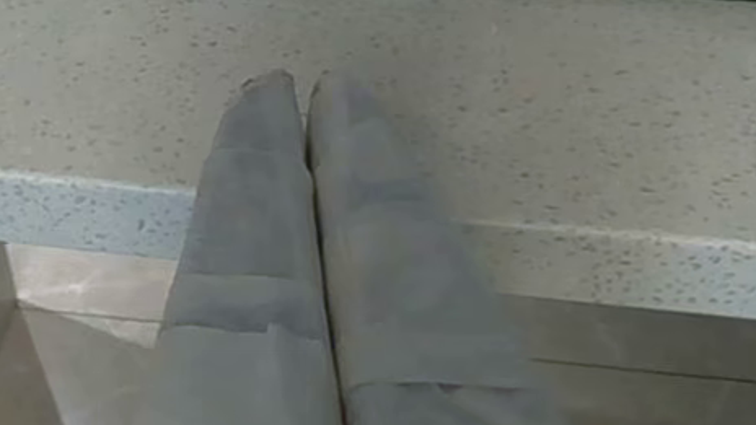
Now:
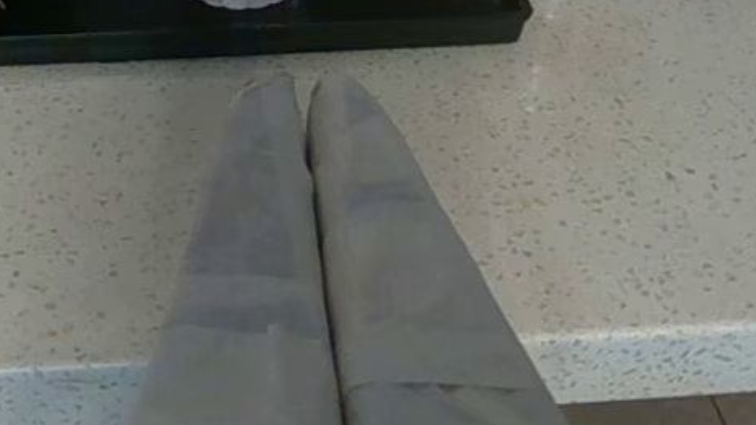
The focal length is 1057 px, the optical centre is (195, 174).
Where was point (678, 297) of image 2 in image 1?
out of view
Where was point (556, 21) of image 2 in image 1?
out of view
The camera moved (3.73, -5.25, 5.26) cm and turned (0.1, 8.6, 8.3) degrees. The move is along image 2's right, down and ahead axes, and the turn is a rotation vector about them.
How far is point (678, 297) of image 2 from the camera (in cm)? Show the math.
Match in image 1: out of view, so can't triangulate
Estimated depth ≈ 35.0 cm
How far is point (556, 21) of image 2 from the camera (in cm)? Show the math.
Match in image 1: out of view, so can't triangulate
Estimated depth ≈ 46.2 cm
